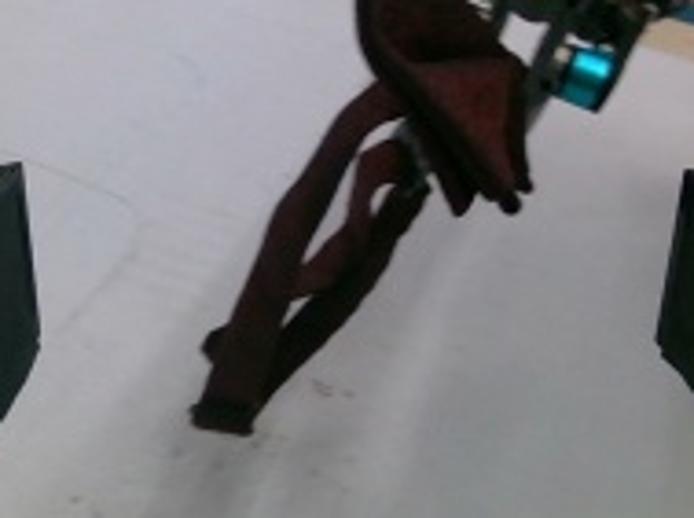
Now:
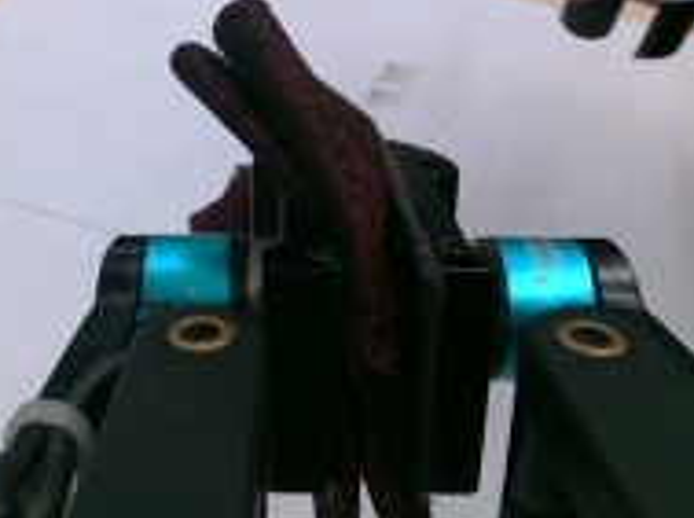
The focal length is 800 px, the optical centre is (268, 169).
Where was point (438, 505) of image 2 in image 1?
[399, 478]
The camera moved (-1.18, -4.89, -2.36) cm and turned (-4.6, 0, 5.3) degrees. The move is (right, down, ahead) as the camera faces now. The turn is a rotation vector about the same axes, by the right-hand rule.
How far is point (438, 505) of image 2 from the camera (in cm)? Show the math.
Match in image 1: (399, 478)
Lens distortion: small
With the camera's turn undone = (399, 478) rotated by (4.6, 0, -5.3) degrees = (420, 393)
Shift in y = 393 - 505 = -112 px
Pixels from centre = 393 - 169 = 224 px
Depth = (focal length * move down - pixels from centre * move ahead) / shift = (800 * (-4.89) - 224 * (-2.36)) / (-112) = (-3912 - (-528.64)) / (-112) = -3383.36 / (-112) = 30.2 cm
